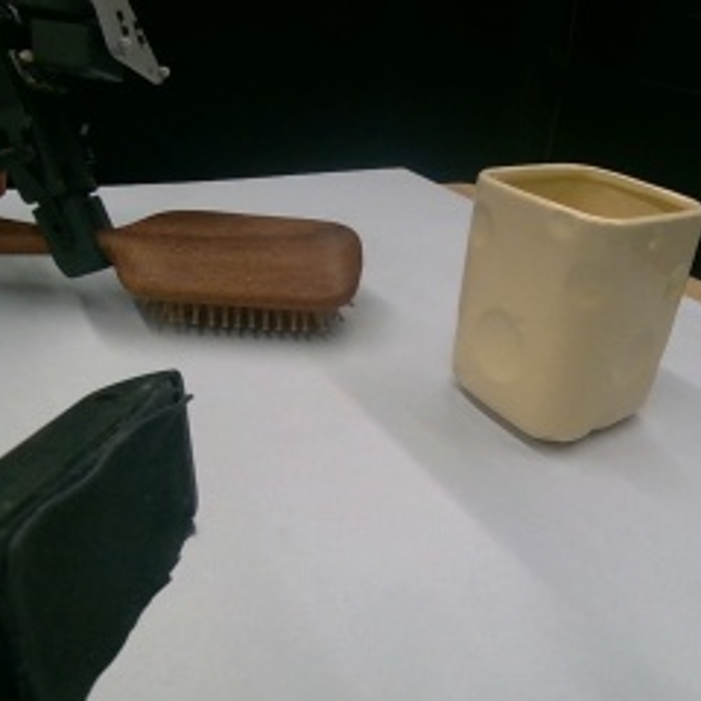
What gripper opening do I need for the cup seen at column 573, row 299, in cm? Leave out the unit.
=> 9
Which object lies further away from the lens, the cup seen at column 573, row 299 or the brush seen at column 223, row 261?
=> brush
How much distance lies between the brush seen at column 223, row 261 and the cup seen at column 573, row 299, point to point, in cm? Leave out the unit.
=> 19
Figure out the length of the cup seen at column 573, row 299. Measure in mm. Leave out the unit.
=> 136
